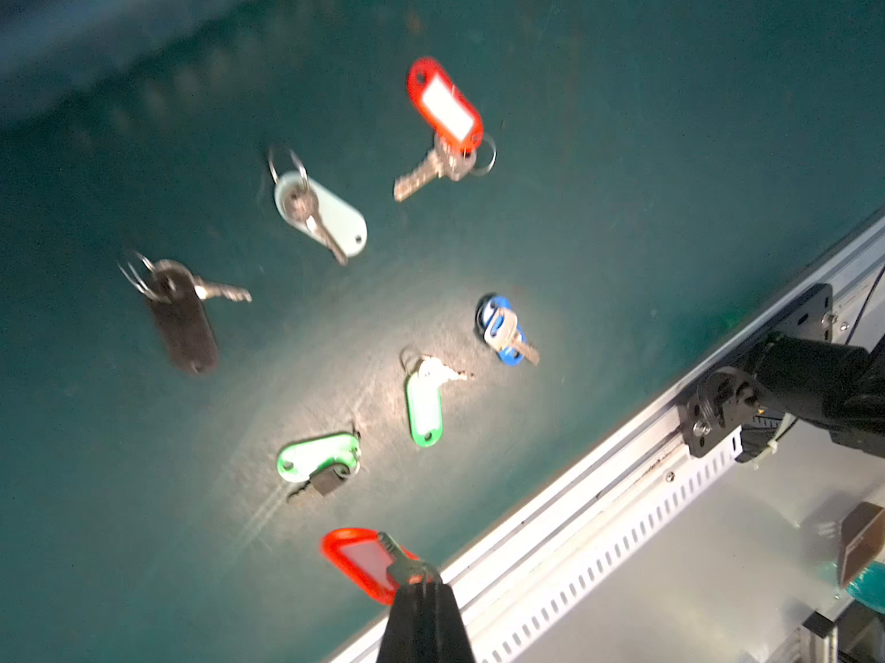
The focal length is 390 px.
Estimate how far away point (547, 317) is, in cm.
27.1
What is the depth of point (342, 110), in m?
0.19
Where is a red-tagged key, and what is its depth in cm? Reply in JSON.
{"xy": [441, 104], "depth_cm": 20.7}
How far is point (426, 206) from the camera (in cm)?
22.0
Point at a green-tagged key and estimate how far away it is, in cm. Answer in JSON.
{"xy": [433, 372], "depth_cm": 24.7}
